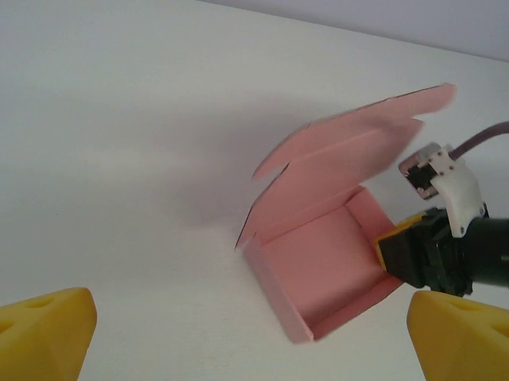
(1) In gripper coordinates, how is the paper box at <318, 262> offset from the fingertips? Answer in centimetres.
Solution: right: 6.6 cm, down: 14.4 cm, forward: 19.8 cm
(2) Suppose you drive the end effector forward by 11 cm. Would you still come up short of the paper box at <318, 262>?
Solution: yes
